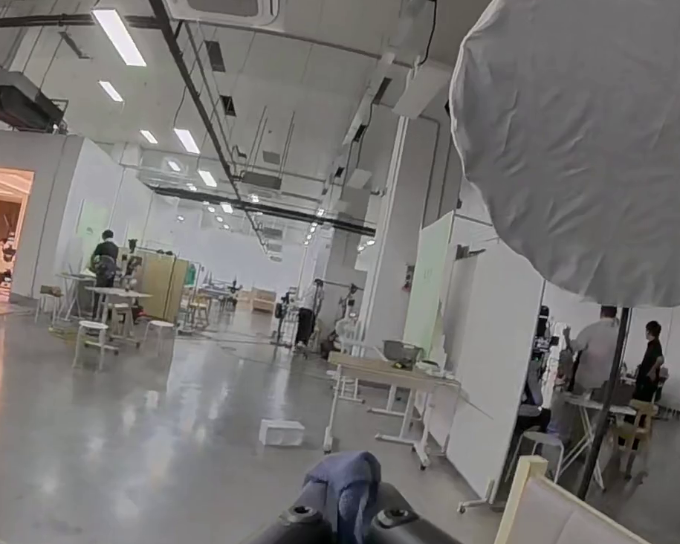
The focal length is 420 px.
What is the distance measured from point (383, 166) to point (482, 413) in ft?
17.289

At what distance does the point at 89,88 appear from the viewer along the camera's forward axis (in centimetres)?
630.6

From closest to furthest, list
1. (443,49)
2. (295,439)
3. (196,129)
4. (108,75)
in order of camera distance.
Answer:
(295,439) < (443,49) < (108,75) < (196,129)

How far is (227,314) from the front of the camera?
23.359 feet

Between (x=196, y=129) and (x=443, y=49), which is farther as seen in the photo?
(x=196, y=129)

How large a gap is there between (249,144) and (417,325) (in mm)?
5243

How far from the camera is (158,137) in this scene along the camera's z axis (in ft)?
24.042

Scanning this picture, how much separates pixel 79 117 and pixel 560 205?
317.90 inches

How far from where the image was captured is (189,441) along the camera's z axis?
2.670m

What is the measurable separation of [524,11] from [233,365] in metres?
5.326

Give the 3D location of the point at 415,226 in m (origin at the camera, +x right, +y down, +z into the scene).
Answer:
(1.081, -0.663, 5.963)

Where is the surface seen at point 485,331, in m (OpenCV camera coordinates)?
(1.095, 0.434, 3.021)

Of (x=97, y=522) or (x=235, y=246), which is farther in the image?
(x=235, y=246)

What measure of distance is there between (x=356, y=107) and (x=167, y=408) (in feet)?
18.768

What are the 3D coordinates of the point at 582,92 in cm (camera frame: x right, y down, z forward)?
(46.6, -36.1, 69.2)

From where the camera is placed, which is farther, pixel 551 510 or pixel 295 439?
pixel 295 439

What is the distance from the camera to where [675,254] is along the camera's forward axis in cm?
71.9

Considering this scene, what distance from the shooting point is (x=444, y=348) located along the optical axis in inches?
144.27

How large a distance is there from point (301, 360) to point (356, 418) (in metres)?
2.565

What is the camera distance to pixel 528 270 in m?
2.532

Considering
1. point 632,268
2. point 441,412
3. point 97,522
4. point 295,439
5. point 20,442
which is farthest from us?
point 441,412

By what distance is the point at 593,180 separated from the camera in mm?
771

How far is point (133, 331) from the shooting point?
596.2cm
